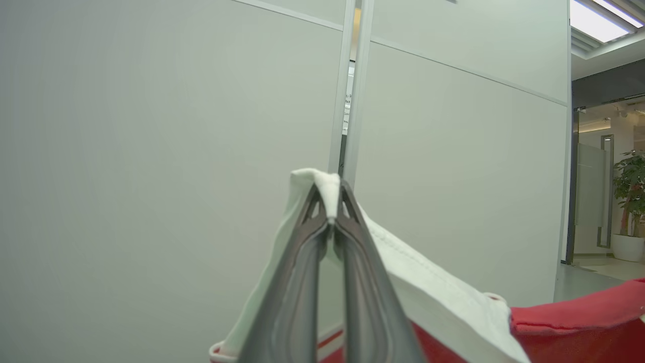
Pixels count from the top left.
Check whether the distance from the camera to the point at column 243, row 215 is below 35 cm. Reply YES or NO.
NO

Measure the straight-line distance from the point at column 495, row 140 to the point at column 97, row 334.
130.0 cm

Find the distance between the point at column 495, row 140 and the camera.
87.7 cm

I want to know how far the point at column 331, row 136 is from the camera.
70.7 cm

